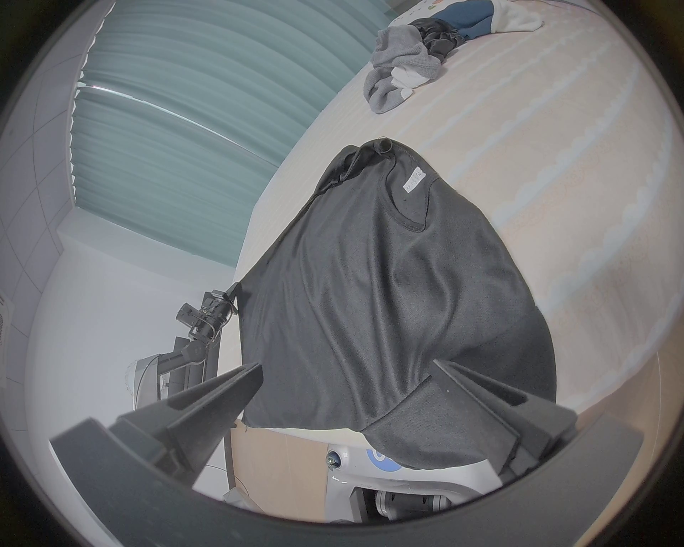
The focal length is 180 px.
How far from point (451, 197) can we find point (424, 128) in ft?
0.604

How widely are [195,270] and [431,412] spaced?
2780 mm

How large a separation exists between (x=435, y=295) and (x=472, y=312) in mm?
33

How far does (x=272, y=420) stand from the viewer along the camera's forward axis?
26.2cm

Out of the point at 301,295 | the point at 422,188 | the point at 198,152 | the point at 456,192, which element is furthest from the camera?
the point at 198,152

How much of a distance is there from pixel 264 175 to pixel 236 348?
1530 millimetres

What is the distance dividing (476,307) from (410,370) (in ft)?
0.234

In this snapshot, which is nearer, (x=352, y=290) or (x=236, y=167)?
(x=352, y=290)

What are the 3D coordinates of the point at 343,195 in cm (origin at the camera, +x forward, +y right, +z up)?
(30.6, 0.3, 13.6)

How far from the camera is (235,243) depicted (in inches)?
83.17

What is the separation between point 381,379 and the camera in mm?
150

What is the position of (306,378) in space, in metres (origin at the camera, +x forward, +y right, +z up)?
(0.227, -0.047, -0.141)

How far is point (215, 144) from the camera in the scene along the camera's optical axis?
1147 millimetres

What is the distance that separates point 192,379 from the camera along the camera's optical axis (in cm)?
143.7

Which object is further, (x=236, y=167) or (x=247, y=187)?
(x=247, y=187)

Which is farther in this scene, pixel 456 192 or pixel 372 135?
pixel 372 135

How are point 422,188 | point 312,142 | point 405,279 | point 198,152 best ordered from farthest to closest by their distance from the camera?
point 198,152 → point 312,142 → point 422,188 → point 405,279

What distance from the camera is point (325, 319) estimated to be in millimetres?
231

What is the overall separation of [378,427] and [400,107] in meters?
0.489

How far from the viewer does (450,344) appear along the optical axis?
0.119 metres

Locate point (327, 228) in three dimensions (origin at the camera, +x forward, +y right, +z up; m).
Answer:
(0.311, -0.024, 0.078)

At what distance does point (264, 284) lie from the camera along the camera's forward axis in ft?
1.523

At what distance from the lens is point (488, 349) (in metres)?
0.097
